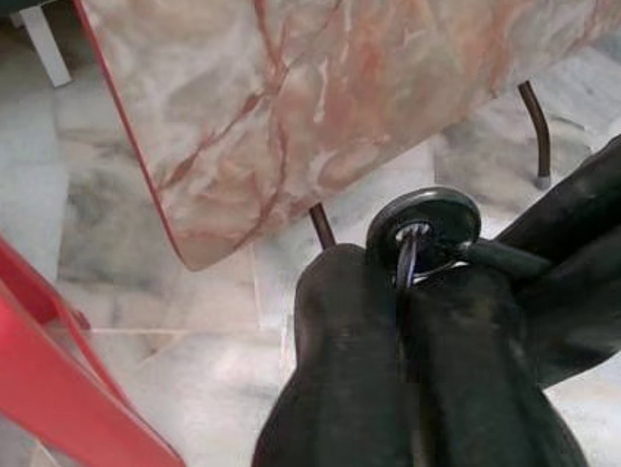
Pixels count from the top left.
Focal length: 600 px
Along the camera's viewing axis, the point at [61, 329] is 89.4 cm out.
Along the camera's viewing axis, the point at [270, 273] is 100.8 cm out.
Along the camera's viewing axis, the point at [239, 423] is 84.9 cm out.
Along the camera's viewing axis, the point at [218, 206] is 67.3 cm out.
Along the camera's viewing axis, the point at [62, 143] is 120.2 cm out.
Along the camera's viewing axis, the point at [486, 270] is 8.9 cm out.
